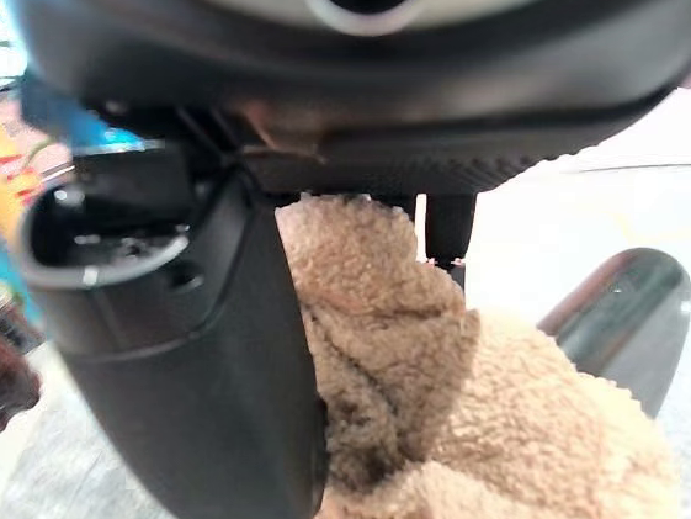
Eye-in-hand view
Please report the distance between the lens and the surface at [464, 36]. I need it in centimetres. roughly 4.0 cm
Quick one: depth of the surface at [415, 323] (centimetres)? roughly 8.0 cm
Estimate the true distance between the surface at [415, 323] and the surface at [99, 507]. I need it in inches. roughly 8.3 in
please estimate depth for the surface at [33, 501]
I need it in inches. roughly 8.2 in
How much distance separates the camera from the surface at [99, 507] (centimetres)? roughly 18.9 cm
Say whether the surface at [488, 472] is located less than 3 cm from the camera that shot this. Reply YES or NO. NO
